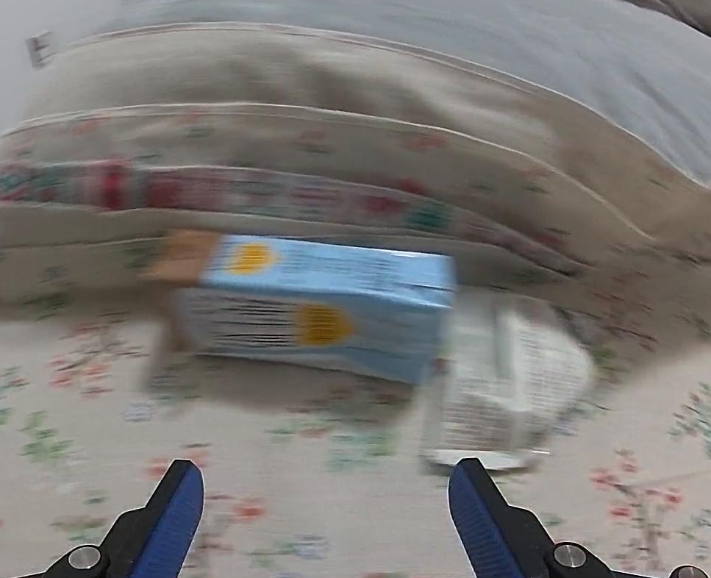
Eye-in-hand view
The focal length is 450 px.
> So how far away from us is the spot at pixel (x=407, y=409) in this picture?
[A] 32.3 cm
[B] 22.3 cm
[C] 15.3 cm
[C] 15.3 cm
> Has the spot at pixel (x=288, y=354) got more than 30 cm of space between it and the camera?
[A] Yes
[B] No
[B] No
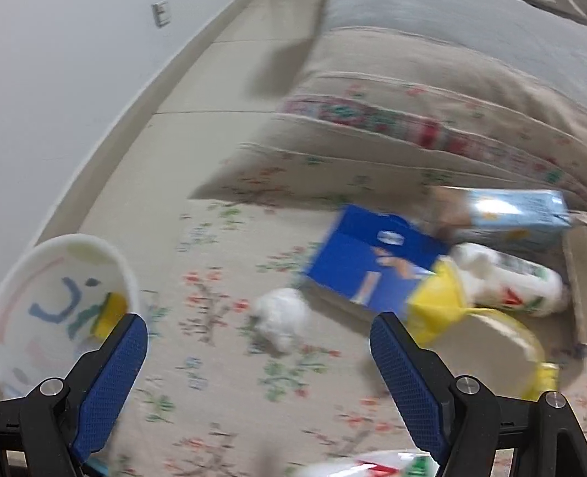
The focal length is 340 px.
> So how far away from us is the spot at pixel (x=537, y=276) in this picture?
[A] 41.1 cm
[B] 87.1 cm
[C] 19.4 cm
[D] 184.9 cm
[C] 19.4 cm
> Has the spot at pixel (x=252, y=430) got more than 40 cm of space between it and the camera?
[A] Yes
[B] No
[B] No
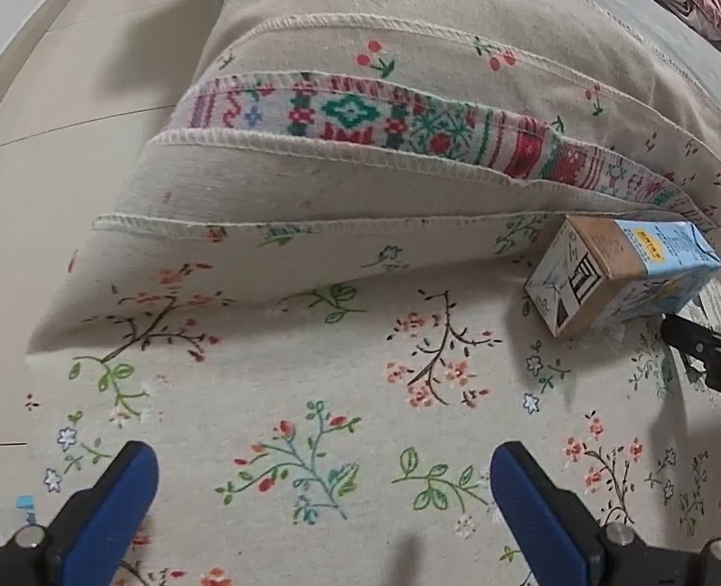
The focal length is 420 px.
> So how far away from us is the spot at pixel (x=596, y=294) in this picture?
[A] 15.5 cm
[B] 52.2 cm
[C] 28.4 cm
[A] 15.5 cm
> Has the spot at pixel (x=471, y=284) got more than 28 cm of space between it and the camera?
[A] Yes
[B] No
[B] No
